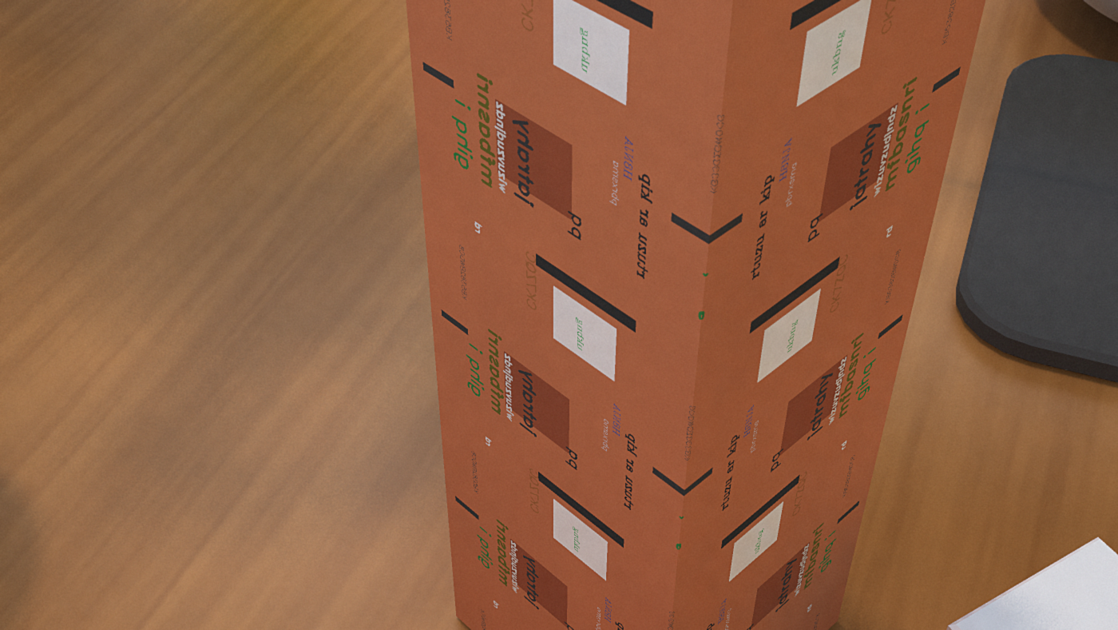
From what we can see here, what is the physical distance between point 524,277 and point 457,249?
1.9cm

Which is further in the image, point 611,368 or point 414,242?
point 414,242

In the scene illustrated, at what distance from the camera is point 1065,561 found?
0.31 metres

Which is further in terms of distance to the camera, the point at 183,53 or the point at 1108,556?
the point at 183,53

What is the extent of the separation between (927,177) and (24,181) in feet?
1.14

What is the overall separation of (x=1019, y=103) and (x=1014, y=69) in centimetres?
2.5

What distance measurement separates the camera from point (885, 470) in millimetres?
389

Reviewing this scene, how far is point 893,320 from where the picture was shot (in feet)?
0.90

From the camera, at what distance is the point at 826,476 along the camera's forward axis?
0.956 feet

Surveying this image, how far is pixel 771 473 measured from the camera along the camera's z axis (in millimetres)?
269

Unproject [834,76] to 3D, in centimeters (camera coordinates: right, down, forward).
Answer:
(4.1, -3.6, 20.7)

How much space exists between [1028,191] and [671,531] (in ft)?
0.88

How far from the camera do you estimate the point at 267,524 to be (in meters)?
0.37

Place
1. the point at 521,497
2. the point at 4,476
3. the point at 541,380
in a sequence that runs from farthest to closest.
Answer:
the point at 4,476, the point at 521,497, the point at 541,380

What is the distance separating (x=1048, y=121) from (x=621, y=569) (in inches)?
11.85

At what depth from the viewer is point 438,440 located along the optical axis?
0.40 metres

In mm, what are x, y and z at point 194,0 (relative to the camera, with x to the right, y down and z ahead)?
(-152, -131, 577)

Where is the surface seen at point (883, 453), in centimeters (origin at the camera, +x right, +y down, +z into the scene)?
(9.2, 3.9, 39.4)

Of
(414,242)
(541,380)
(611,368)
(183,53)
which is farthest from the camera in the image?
(183,53)

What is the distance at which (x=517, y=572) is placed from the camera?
31.1 cm

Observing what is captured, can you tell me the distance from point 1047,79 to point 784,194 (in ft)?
1.13

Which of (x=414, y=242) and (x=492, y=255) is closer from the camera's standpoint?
(x=492, y=255)

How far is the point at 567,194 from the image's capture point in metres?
0.23
